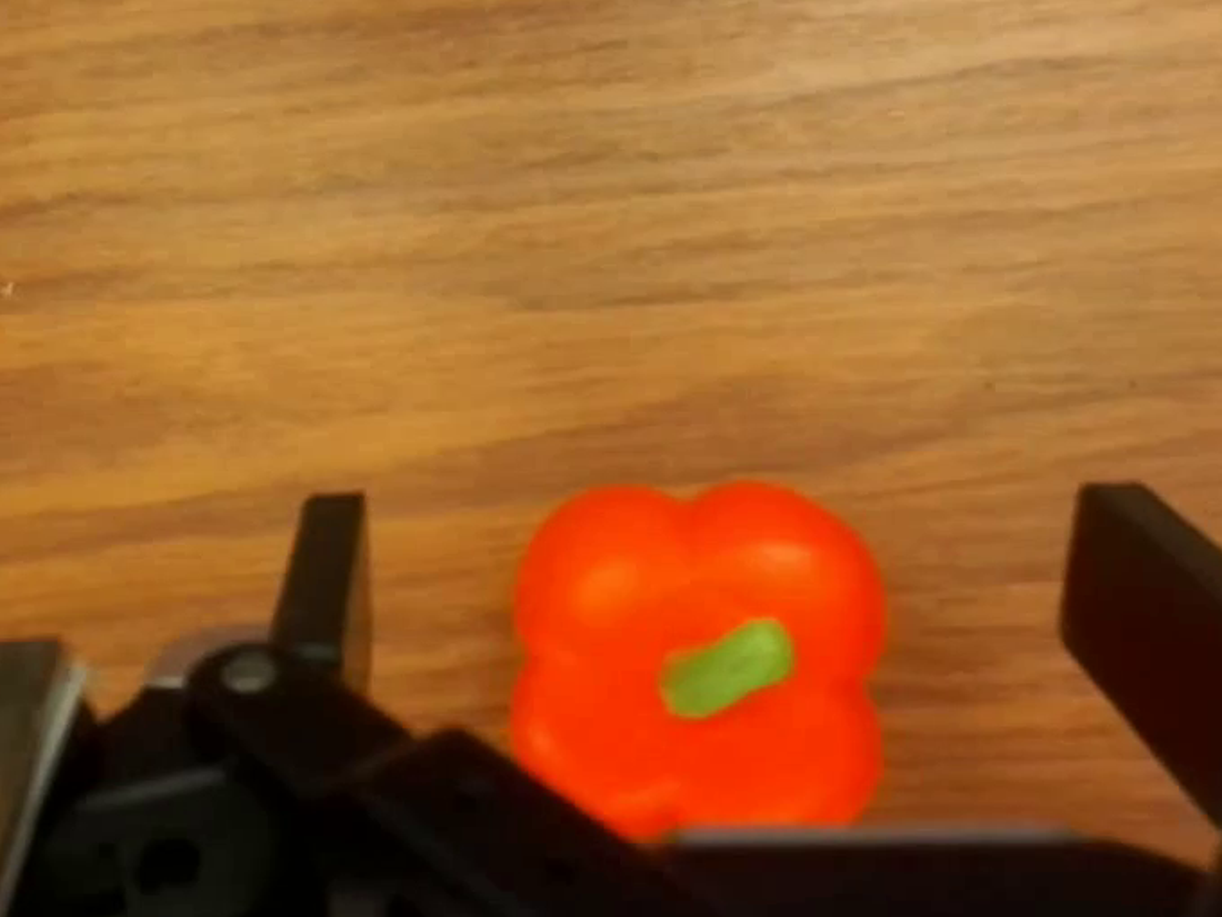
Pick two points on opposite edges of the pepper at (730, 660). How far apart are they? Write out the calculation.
Real size ≈ 4.9 cm
Edges: (522, 660), (877, 660)
Size in the image = 877 − 522 = 355 px
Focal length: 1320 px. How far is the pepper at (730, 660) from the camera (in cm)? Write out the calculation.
Distance from the camera = focal length × real size ÷ size in the image = 1320 × 4.9 ÷ 355 = 18.2 cm
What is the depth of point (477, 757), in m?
0.10
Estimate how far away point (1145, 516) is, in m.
0.15
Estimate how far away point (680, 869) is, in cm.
9.3
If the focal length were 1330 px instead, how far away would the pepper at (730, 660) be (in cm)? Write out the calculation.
Distance from the camera = focal length × real size ÷ size in the image = 1330 × 4.9 ÷ 355 = 18.4 cm
